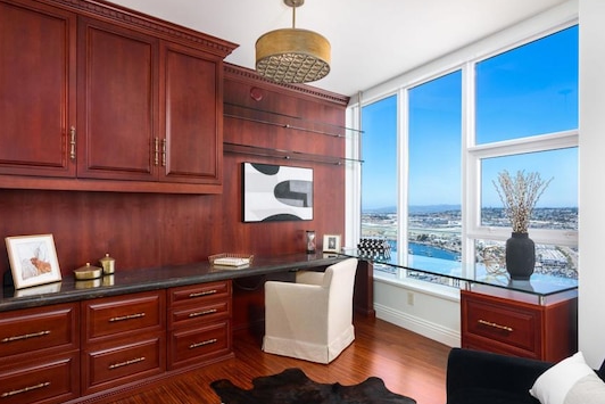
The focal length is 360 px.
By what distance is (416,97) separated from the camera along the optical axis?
3.79 m

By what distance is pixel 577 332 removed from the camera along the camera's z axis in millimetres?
2111

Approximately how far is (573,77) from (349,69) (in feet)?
6.22

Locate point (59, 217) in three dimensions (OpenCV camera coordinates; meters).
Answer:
(-1.74, 0.12, 2.67)

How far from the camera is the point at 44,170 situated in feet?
7.60

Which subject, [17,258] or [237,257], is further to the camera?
[237,257]

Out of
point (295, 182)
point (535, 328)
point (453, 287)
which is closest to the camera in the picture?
point (535, 328)

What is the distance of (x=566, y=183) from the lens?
2.57 metres

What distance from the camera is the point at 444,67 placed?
11.0ft

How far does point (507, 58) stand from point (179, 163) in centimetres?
278

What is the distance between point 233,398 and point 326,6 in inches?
105

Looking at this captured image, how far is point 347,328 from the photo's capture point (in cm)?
322

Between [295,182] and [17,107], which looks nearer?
[17,107]

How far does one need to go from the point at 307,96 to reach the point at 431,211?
6.17ft

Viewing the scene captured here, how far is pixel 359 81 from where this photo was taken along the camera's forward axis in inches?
157

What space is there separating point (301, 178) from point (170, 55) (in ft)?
5.98

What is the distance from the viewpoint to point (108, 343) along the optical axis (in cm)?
235

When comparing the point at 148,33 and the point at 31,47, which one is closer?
the point at 31,47

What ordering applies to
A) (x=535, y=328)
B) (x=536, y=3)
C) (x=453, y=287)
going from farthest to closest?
1. (x=453, y=287)
2. (x=536, y=3)
3. (x=535, y=328)

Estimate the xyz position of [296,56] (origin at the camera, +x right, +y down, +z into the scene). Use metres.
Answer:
(-0.04, -0.87, 2.19)

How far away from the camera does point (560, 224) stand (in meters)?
2.59

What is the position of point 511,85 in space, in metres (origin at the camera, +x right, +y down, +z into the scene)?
(1.71, -0.95, 2.94)

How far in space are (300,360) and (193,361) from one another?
83cm
